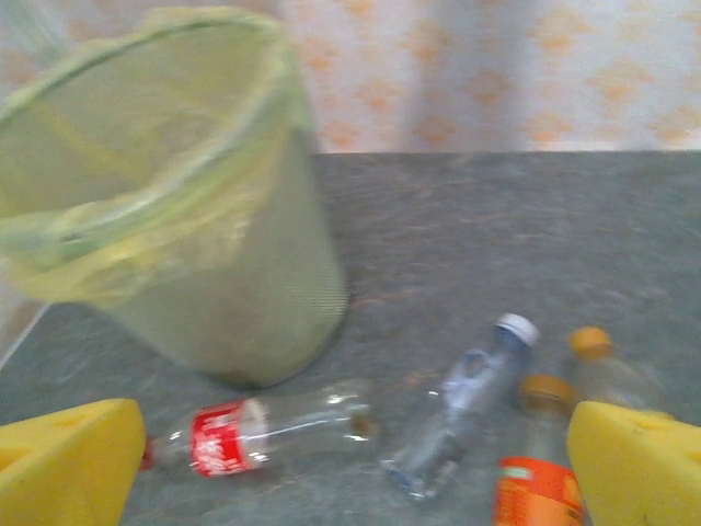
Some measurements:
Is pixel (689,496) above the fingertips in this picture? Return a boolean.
False.
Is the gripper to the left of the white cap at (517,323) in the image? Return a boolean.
True
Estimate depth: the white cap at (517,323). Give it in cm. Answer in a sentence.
Its depth is about 38.7 centimeters.
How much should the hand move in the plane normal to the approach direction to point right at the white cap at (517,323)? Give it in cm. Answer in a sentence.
Move 14.7 centimeters to the right and 15.0 centimeters down.
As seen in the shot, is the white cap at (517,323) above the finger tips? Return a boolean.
True.
